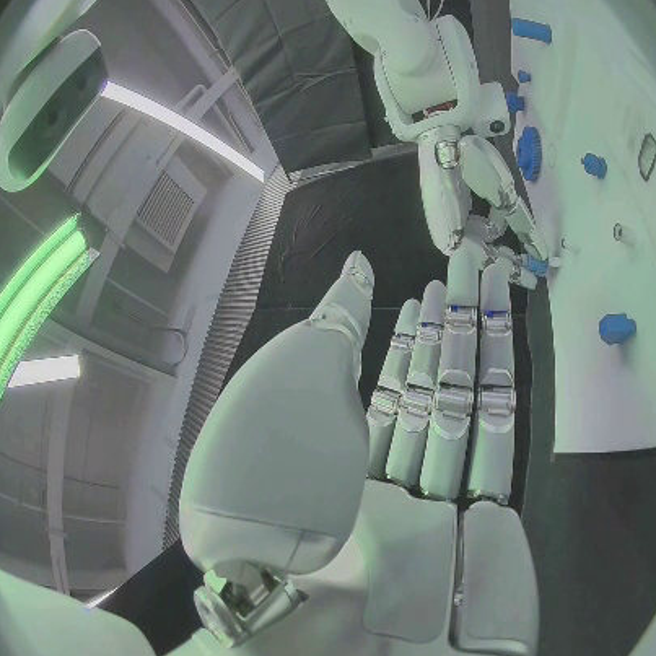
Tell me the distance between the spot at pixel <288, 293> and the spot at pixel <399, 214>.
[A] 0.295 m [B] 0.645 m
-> B
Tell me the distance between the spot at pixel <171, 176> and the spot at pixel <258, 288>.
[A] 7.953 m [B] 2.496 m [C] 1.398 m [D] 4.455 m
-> C
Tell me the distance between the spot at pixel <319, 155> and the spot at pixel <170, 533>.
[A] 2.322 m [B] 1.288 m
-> A
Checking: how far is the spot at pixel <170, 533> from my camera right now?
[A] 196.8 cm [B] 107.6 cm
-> B
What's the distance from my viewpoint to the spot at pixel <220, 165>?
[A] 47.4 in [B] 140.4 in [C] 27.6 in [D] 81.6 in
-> D
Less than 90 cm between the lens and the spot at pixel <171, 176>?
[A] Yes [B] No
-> B
